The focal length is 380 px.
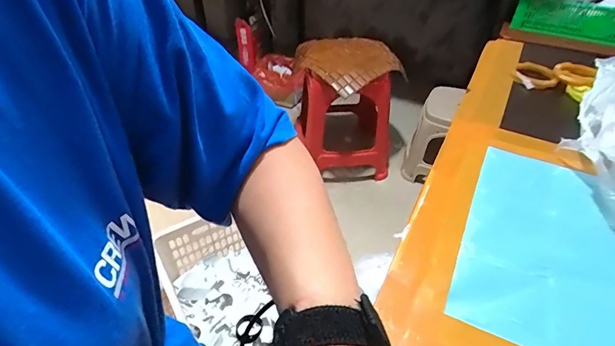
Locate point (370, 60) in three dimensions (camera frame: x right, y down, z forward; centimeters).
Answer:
(19.9, -35.4, 121.0)

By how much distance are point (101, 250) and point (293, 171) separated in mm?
130

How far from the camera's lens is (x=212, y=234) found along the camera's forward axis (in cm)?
107.4

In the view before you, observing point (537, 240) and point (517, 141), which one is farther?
point (517, 141)

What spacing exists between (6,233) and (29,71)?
0.217ft

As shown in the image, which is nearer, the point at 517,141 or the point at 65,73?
the point at 65,73

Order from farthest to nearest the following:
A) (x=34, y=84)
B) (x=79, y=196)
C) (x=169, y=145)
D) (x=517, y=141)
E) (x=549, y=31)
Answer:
(x=549, y=31), (x=517, y=141), (x=169, y=145), (x=79, y=196), (x=34, y=84)

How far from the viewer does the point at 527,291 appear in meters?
0.30

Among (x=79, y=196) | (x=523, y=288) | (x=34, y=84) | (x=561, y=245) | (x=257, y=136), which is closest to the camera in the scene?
(x=34, y=84)

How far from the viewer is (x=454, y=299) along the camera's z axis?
292 mm

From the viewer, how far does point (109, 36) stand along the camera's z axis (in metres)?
0.19

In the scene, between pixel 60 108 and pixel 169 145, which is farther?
pixel 169 145

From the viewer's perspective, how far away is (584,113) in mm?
430

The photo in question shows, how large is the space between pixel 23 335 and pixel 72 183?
0.07m

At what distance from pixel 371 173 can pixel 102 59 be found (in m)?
1.30

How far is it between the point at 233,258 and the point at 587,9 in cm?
123.4

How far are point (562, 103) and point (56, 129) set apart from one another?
2.013 feet

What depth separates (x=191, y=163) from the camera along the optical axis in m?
0.25

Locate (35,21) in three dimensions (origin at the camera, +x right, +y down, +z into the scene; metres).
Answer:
(-0.111, -0.062, 0.156)

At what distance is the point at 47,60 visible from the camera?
16.2 cm

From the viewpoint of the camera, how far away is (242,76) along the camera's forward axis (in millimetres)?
267

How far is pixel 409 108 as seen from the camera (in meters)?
1.62

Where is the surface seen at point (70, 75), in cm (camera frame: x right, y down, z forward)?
(-10.6, -4.4, 17.1)
